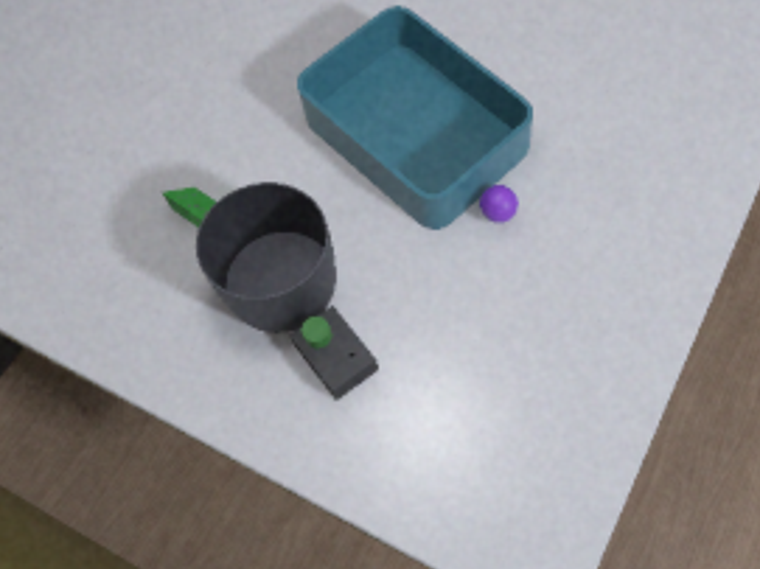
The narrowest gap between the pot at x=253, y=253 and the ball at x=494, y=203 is 16 cm.
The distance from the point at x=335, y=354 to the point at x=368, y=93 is 32 cm.
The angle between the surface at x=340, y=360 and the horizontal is 2°.
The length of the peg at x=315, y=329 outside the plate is 2 cm.
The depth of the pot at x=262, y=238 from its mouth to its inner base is 9 cm.
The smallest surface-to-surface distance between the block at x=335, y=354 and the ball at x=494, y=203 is 18 cm.
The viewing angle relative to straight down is 25°.
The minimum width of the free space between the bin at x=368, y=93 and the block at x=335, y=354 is 13 cm.
